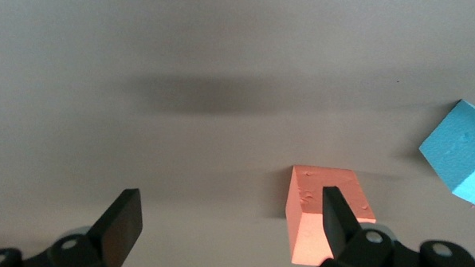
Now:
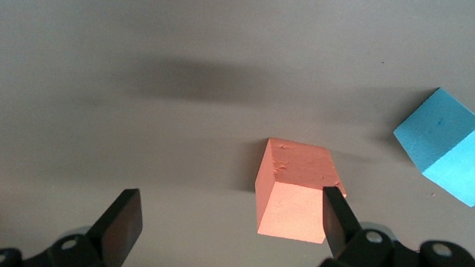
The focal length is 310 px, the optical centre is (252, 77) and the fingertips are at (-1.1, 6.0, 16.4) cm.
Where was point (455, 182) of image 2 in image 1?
out of view
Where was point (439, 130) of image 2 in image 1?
[465, 145]
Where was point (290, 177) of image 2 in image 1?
[317, 206]
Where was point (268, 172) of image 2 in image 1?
[295, 202]
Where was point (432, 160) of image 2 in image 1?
[461, 178]
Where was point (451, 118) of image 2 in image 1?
out of view
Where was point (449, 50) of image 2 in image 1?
[466, 61]
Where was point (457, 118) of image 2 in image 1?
out of view
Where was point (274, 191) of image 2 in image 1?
[303, 222]
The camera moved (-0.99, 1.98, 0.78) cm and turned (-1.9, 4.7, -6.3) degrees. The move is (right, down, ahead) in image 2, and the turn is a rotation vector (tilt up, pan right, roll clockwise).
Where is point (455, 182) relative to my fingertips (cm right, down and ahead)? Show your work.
Same point in image 1: out of view, so can't triangulate
Estimated depth ≈ 24.3 cm
Right of the camera ≈ 16.1 cm
Down from the camera ≈ 8.3 cm
Offset = (right, down, depth) - fingertips = (16.1, 8.3, 24.3) - (-1.1, 6.0, 16.4) = (17.2, 2.3, 7.9) cm
Would closing now pinch that exact spot? no
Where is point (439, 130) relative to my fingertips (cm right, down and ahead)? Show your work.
Same point in image 1: (465, 145)
Lens distortion: small
With the camera's turn undone = (465, 145) rotated by (1.9, -4.7, 6.3) degrees = (421, 152)
Parallax in y = 152 - 130 = 22 px
Pixels from centre = 152 - 77 = 75 px
Depth = (focal length · move down - pixels from centre · move ahead) / parallax = (310 · 1.98 - 75 · 0.78) / 22 = (613.8 - 58.5) / 22 = 555.3 / 22 = 25.2 cm
Right of the camera = (x - centre x) · depth / focal length = (439 - 252) · 25.2 / 310 = 15.2 cm
Down from the camera = (y - centre y) · depth / focal length = (130 - 77) · 25.2 / 310 = 4.3 cm
Offset = (right, down, depth) - fingertips = (15.2, 4.3, 25.2) - (-1.1, 6.0, 16.4) = (16.3, -1.7, 8.8) cm
Would closing now pinch that exact spot? no
